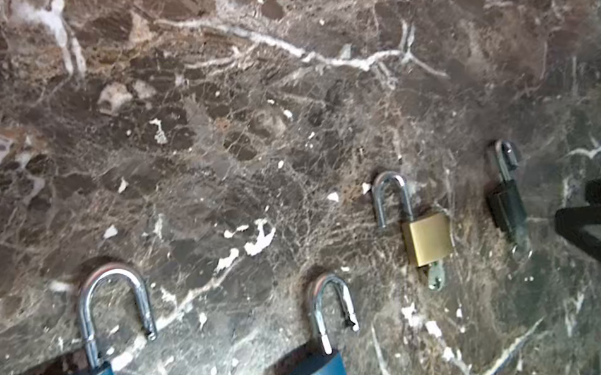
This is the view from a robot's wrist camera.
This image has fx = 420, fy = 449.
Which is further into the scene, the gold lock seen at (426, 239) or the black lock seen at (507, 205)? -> The black lock
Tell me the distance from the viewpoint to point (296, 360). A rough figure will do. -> About 24 cm
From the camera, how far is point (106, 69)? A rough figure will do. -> About 19 cm
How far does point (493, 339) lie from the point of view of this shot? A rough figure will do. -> About 34 cm
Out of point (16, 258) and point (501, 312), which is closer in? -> Point (16, 258)
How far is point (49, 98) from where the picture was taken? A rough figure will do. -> About 17 cm
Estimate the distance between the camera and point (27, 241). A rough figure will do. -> About 16 cm
